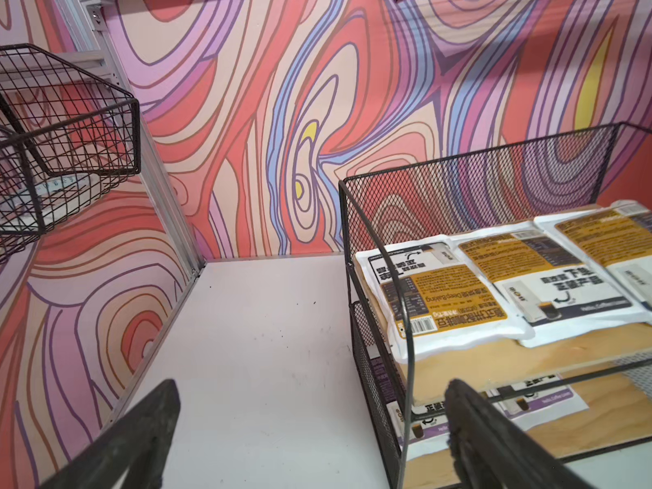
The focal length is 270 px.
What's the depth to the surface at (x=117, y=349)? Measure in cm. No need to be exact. 42 cm
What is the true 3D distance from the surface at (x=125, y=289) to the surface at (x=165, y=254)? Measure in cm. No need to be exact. 12 cm
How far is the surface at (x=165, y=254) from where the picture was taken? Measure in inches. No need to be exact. 22 in
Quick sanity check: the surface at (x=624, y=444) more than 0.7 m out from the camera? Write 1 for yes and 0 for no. 0
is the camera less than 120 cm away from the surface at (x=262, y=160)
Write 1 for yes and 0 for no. 1
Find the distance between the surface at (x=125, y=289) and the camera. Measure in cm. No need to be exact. 44 cm
